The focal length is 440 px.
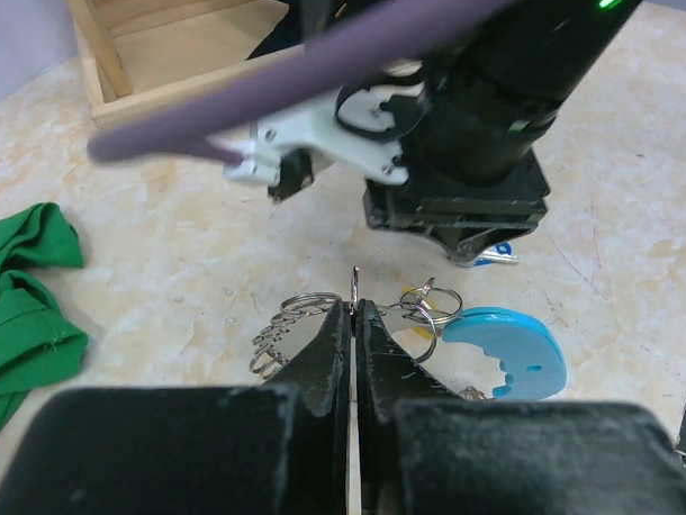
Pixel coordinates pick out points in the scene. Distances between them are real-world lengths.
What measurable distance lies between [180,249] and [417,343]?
208 millimetres

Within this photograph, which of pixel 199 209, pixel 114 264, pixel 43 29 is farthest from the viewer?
pixel 43 29

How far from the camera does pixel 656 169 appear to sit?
38.6 cm

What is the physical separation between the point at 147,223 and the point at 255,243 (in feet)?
0.33

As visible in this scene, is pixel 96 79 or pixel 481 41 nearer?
pixel 481 41

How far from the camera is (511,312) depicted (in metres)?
0.16

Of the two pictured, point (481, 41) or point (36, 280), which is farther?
point (36, 280)

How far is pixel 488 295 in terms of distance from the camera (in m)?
0.33

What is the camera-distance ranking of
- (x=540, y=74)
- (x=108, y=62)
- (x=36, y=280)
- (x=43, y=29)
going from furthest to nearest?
(x=43, y=29) > (x=108, y=62) > (x=36, y=280) > (x=540, y=74)

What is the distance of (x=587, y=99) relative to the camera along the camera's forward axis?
1.454ft

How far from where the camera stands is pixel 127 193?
0.41 metres

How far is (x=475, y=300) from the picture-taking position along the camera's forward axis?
1.070ft

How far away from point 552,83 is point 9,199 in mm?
462

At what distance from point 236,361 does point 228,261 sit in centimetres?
8.6

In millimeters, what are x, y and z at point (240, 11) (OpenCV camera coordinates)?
(-133, -318, 566)

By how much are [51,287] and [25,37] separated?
332mm

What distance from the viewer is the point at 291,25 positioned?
49.9cm

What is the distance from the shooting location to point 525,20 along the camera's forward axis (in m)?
0.15

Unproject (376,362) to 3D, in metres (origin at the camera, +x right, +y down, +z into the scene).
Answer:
(0.007, 0.022, 0.092)

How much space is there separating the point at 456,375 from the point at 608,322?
12.0 cm

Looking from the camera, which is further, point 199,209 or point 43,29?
point 43,29

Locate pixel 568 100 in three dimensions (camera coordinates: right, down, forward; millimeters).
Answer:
(232, -162, 444)

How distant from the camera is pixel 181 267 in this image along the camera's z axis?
0.36 m
